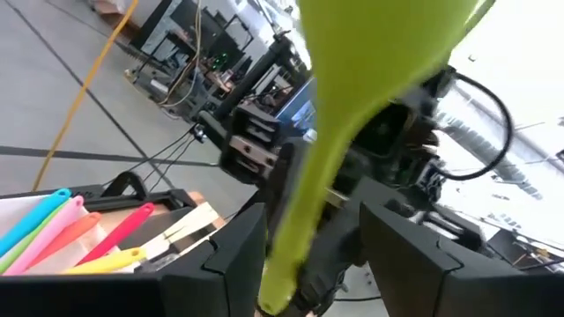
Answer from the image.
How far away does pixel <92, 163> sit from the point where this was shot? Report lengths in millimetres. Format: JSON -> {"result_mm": 2055}
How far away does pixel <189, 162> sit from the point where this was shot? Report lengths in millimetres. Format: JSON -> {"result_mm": 3247}
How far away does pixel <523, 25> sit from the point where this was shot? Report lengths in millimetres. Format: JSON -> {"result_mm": 2685}
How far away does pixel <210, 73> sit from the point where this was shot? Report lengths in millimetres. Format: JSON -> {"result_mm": 4598}
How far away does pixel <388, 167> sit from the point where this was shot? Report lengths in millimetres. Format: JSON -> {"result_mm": 201}
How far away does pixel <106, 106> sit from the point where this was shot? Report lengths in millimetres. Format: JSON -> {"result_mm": 2901}
